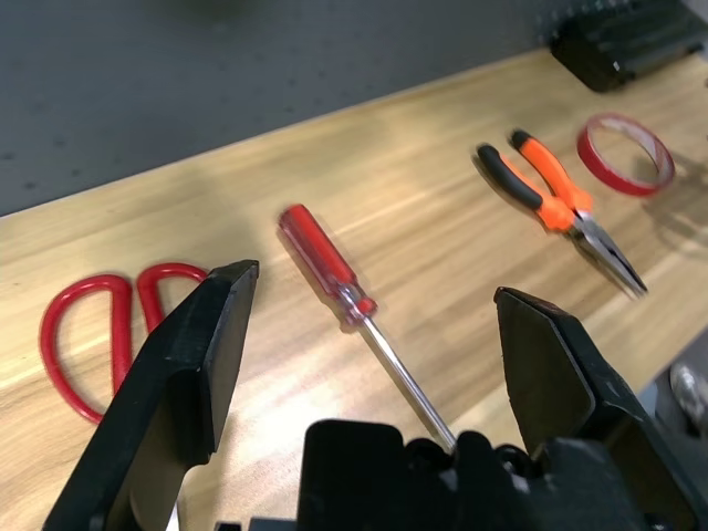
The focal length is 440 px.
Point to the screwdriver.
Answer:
(356, 315)

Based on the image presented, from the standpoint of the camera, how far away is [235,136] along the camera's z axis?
0.30 m

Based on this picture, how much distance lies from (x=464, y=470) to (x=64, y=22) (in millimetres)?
237

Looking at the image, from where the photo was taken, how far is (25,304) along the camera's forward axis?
0.806 feet

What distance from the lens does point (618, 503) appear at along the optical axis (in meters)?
0.06

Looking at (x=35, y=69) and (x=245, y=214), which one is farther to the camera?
(x=245, y=214)

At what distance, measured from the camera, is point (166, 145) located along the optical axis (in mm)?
274

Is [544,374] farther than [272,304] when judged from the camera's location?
No

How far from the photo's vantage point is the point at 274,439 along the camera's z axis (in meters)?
0.22

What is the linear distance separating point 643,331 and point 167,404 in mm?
302

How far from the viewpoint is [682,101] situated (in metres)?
0.41

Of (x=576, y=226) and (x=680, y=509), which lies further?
(x=576, y=226)

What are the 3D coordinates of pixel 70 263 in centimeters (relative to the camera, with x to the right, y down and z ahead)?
(-16.9, -0.3, 26.1)

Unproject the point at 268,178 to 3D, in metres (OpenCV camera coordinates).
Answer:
(-0.060, -0.065, 0.312)

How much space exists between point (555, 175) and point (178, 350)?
32.9cm

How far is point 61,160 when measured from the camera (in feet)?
0.79

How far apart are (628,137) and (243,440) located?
38.9 cm

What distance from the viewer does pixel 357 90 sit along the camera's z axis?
344mm
